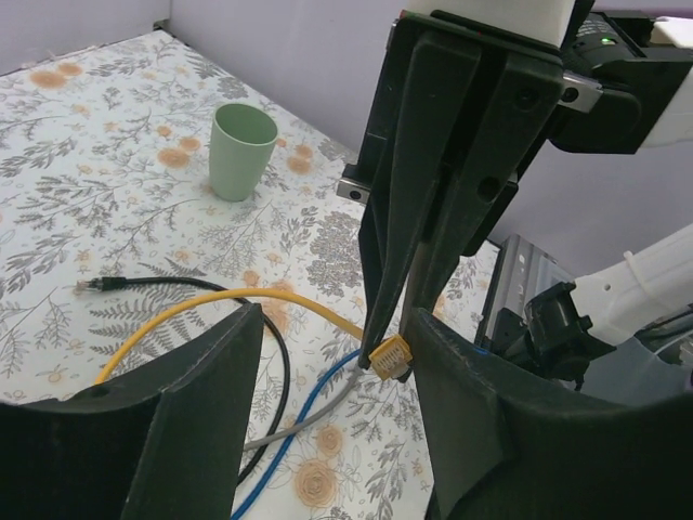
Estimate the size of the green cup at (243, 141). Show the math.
Actual span ≈ 11.9 cm
Edges: (235, 200), (248, 105)
Span in the image = √((248 − 235)² + (200 − 105)²) = 96 px
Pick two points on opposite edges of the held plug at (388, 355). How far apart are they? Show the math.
Actual span ≈ 1.4 cm
Edges: (380, 345), (403, 373)
Span in the image = √((403 − 380)² + (373 − 345)²) = 36 px
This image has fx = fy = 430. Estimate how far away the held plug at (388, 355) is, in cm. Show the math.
Distance = focal length × actual span / span in the image = 430 × 1.4 / 36 = 16.7 cm
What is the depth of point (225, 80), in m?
0.72
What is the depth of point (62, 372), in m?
0.36
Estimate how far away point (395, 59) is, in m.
0.15
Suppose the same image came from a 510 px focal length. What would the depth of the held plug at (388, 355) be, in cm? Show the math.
Distance = focal length × actual span / span in the image = 510 × 1.4 / 36 = 19.8 cm
